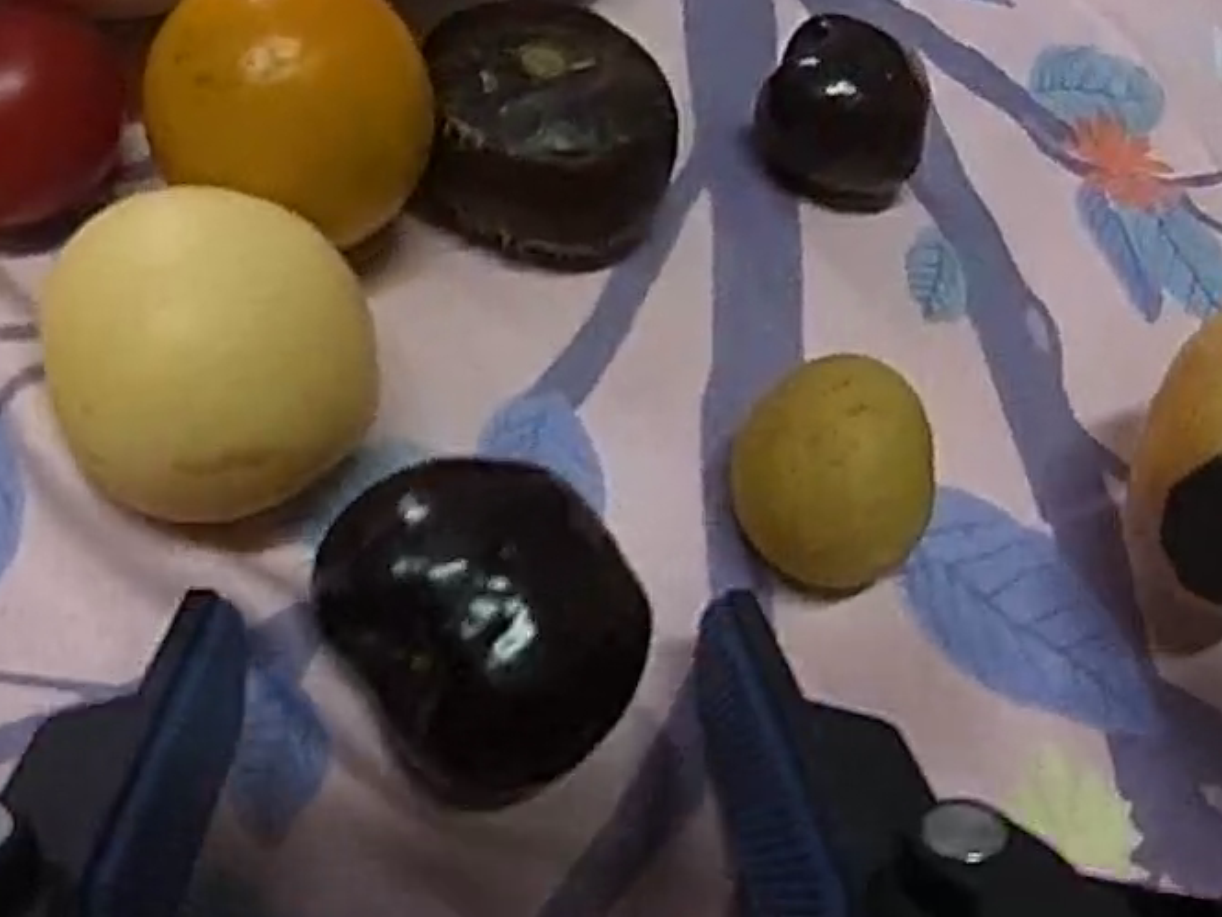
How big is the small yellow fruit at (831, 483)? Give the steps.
True size ≈ 3.0 cm
Opposite edges: (831, 355), (831, 592)
Apparent size = 592 − 355 = 237 px
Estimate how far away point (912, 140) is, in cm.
17.6
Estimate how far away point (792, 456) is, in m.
0.132
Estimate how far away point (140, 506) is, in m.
0.115
